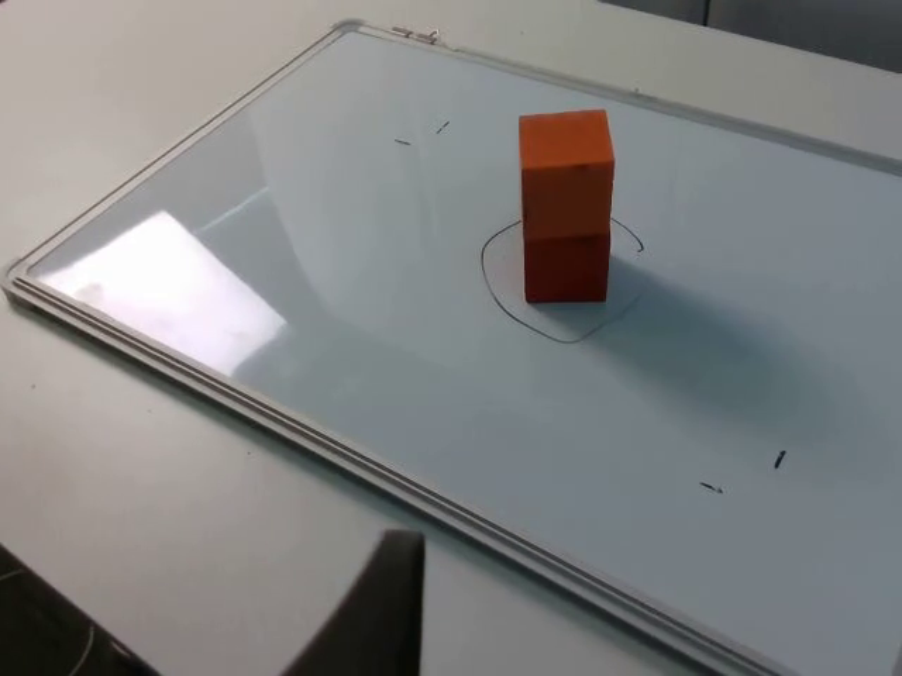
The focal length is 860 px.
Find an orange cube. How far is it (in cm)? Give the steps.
Pixel: (565, 147)
Edge pixels: (565, 112), (572, 300)
Size in pixels = sqrt((572 - 565)^2 + (300 - 112)^2) = 188 px
Actual size: about 10.9 cm
Depth = focal length * actual size / size in pixels = 860 * 10.9 / 188 = 49.9 cm
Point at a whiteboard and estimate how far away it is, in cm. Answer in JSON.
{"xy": [684, 440], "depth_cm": 45.4}
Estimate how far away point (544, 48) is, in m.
0.742
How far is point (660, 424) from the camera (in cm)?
46.2
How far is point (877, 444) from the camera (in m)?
0.444
